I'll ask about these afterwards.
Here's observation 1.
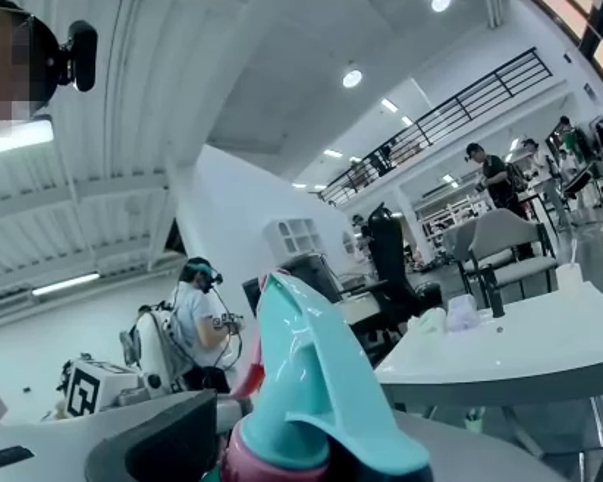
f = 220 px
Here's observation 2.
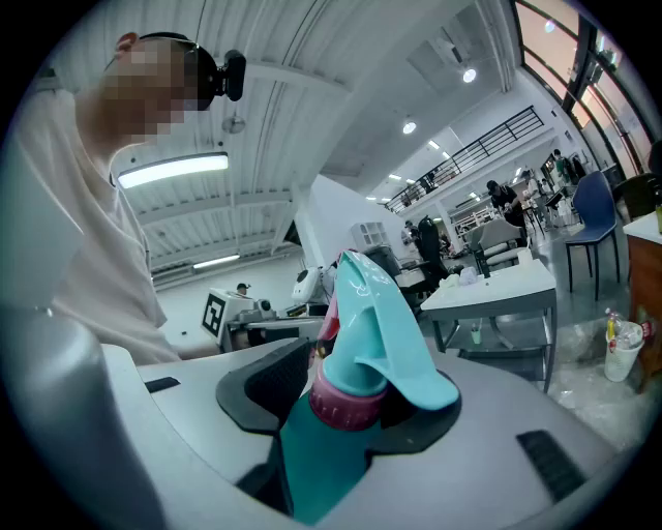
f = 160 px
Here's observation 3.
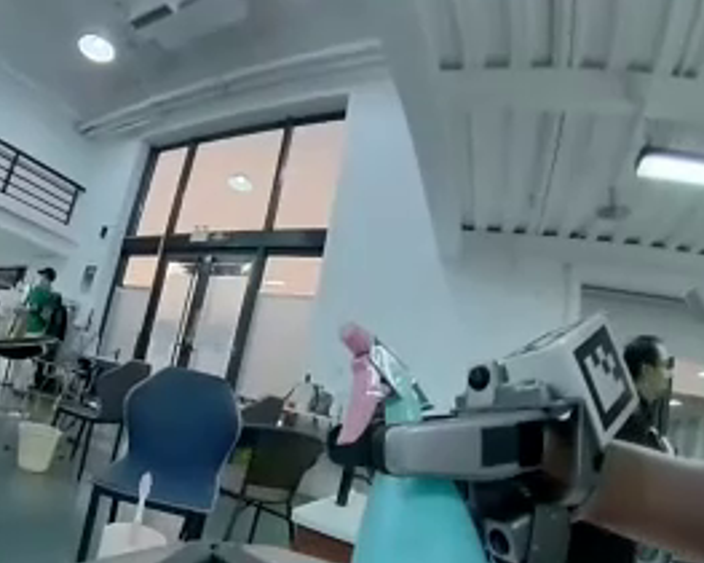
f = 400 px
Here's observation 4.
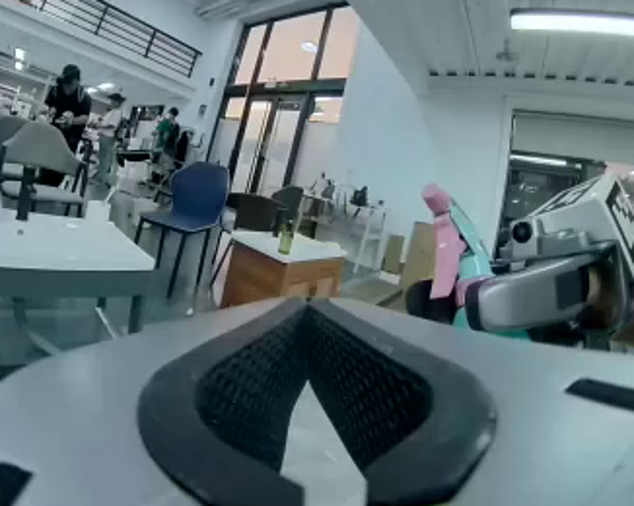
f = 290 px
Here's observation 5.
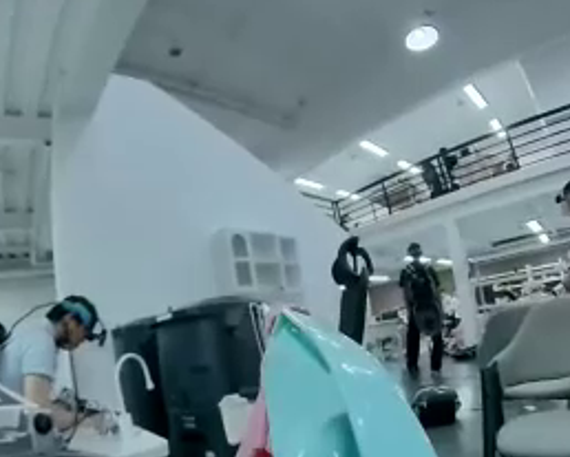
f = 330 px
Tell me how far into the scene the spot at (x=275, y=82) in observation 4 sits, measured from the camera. 16.3 ft
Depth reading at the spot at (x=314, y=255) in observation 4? 5.2 ft
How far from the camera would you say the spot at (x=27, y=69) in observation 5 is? 5.7 ft
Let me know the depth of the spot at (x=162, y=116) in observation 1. 5.3 ft
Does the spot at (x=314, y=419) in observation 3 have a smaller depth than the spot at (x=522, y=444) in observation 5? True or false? false
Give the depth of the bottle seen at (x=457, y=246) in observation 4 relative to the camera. 0.6 ft
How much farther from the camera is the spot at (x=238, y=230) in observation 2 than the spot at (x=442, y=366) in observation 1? 8.8 ft
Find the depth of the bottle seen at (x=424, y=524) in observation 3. 0.6 ft
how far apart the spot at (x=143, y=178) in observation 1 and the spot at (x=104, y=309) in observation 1 9.7 ft
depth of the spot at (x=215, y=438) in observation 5 4.5 ft
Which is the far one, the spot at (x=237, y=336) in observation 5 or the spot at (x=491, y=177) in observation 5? the spot at (x=491, y=177) in observation 5
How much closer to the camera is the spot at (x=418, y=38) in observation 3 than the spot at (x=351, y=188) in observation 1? 18.2 ft
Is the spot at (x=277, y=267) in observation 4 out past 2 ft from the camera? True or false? true
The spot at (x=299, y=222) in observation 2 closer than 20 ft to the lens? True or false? true
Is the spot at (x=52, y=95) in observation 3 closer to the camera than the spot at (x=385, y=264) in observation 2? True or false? false
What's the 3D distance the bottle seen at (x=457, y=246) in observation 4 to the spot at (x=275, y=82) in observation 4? 19.2 ft
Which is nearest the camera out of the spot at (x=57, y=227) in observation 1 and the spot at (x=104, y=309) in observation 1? the spot at (x=57, y=227) in observation 1
